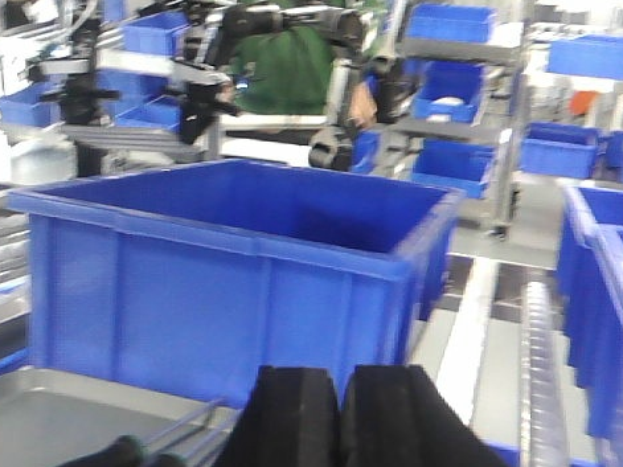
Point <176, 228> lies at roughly 516 millimetres from the camera.
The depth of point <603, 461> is 482 millimetres.
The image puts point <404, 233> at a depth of 923 millimetres.
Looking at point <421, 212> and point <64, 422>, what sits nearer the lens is point <64, 422>.
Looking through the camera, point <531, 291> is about 997 millimetres away.
